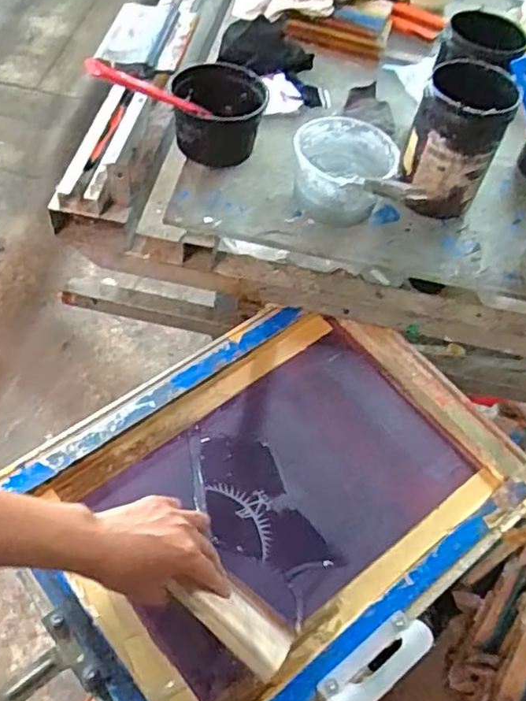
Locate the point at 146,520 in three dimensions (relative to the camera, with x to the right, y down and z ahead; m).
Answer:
(-0.102, 0.150, 0.542)

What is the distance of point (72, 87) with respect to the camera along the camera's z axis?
83.28 inches

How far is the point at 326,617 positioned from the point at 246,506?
146 millimetres

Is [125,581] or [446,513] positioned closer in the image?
[125,581]

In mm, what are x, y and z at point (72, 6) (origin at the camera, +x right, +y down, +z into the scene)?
(-682, -1224, 2270)

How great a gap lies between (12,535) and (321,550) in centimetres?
37.3

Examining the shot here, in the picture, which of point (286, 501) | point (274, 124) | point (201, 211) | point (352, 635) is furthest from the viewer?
point (274, 124)

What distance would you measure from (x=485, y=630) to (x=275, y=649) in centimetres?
73.1

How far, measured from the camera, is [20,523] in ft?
1.414

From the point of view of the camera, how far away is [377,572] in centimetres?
67.7

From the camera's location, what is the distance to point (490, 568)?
1.135m

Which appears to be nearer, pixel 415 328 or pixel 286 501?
pixel 286 501

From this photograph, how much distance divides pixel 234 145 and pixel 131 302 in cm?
24.3

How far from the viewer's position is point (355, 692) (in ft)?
1.888

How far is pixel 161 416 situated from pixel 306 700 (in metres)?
0.344

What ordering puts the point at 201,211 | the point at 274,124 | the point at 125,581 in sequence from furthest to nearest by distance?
the point at 274,124 > the point at 201,211 > the point at 125,581

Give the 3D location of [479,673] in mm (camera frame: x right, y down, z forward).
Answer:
(407, 605, 1162)

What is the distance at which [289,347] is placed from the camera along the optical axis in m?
0.823

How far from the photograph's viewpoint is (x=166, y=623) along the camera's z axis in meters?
0.635

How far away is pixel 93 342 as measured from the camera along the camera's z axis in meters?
1.643

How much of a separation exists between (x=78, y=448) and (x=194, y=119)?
423 millimetres

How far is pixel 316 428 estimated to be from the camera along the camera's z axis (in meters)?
0.765

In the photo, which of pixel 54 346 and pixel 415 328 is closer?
pixel 415 328
